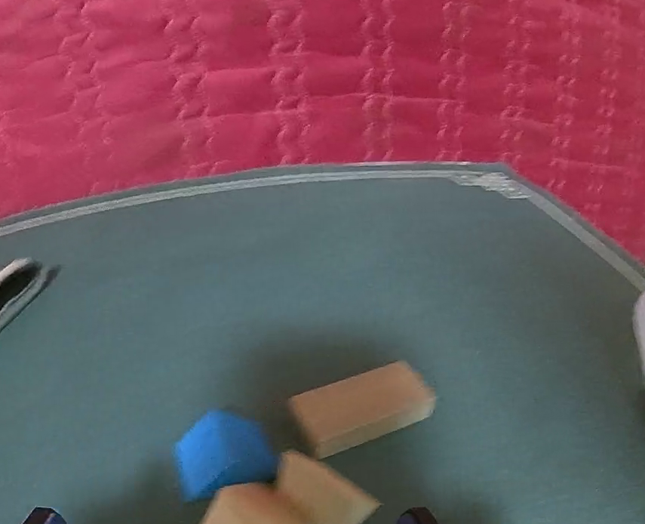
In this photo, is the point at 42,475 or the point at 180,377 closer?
the point at 42,475

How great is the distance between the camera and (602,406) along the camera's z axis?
219 mm

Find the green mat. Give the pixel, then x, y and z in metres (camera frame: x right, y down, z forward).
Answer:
(96, 426), at (-0.103, 0.072, 0.184)

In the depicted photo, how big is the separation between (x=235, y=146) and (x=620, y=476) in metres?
0.434

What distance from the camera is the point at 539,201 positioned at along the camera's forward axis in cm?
47.8

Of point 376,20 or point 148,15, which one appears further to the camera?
point 376,20

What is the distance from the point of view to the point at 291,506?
0.472ft

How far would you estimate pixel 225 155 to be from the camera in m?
0.470

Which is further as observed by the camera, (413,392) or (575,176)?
(575,176)

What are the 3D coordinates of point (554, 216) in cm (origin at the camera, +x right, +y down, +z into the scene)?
(24.2, -6.0, 44.6)

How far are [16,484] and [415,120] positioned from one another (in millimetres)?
522

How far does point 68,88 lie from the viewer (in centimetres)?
38.1

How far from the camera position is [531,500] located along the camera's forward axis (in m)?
0.166

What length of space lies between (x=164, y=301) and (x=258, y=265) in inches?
2.76

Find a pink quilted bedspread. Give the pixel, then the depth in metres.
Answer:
[155, 19], 0.387 metres

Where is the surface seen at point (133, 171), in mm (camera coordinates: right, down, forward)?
(-184, -99, 439)

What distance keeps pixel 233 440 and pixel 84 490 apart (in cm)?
6.8

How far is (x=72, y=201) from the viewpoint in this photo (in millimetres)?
418

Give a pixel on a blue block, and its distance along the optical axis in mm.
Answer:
(222, 452), 158 mm

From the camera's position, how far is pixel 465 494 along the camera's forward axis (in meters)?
0.168
